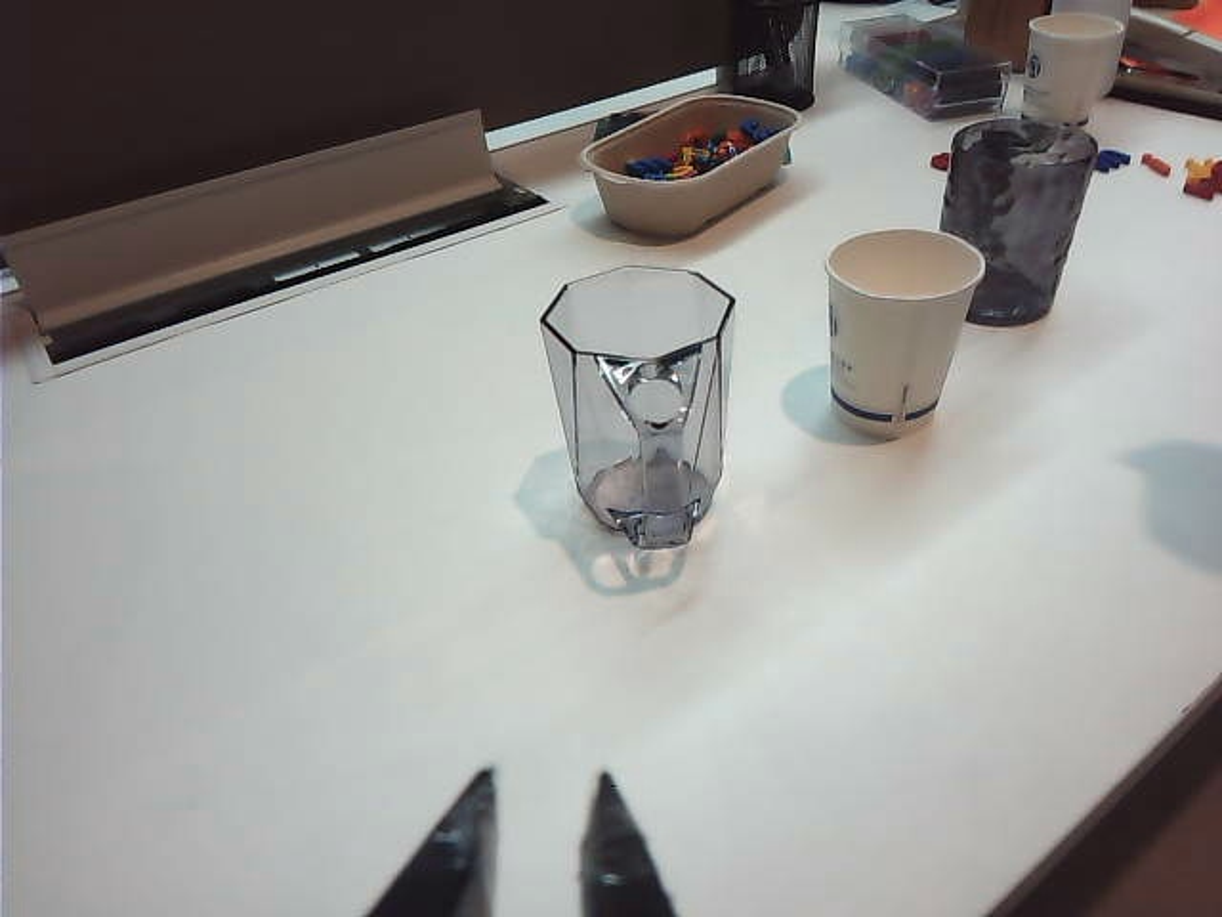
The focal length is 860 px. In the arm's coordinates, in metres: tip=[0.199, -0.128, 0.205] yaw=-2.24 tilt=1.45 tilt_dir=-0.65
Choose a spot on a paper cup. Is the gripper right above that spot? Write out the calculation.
Paper cup: pixel (900, 335)
Where the gripper would land: below the image
Error right in the image ≈ 0.117 m
Error up in the image ≈ 0.302 m
Image right, in the arm's axes = (cos(yaw), sin(yaw)) = (cos(-2.24), sin(-2.24)) = (-0.620, -0.784)
Image up, in the arm's axes = (-sin(yaw), cos(yaw)) = (0.784, -0.620)
Move = error right × image right + error up × image up = 0.117 × (-0.620, -0.784) + 0.302 × (0.784, -0.620) = (0.164, -0.279) m
New position = tip + move = (0.199, -0.128) + (0.164, -0.279) = (0.363, -0.407) m
Distance to move = √(0.164² + (-0.279)²) = 0.324 m
Lined up (within 0.02 m)? 0.324 ≥ 0.02, so no
